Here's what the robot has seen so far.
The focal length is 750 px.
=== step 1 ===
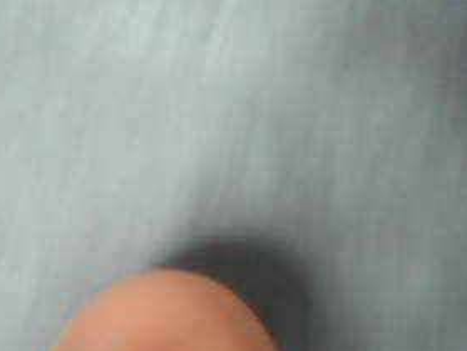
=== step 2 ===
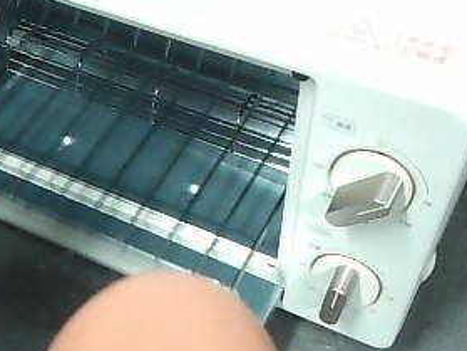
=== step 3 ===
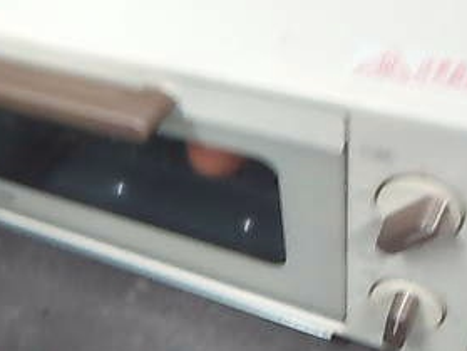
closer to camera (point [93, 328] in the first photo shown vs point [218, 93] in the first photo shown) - Point [93, 328] in the first photo shown.
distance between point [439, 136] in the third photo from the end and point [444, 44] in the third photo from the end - 16 mm.
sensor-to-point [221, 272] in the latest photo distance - 451 mm.
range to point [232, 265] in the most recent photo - 439 mm.
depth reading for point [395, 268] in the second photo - 363 mm.
